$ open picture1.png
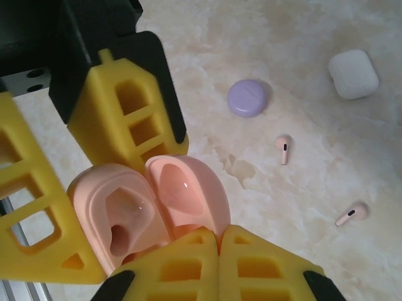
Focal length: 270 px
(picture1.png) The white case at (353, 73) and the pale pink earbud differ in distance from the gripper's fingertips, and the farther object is the white case.
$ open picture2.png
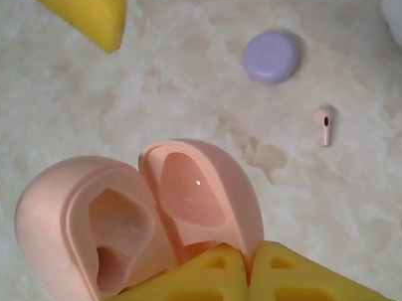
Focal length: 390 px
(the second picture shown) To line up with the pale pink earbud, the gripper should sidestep right.
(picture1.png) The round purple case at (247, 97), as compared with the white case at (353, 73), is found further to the left in the image.
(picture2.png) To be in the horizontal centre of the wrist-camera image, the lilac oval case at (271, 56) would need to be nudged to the left.
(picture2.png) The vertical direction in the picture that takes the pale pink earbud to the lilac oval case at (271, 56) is up.
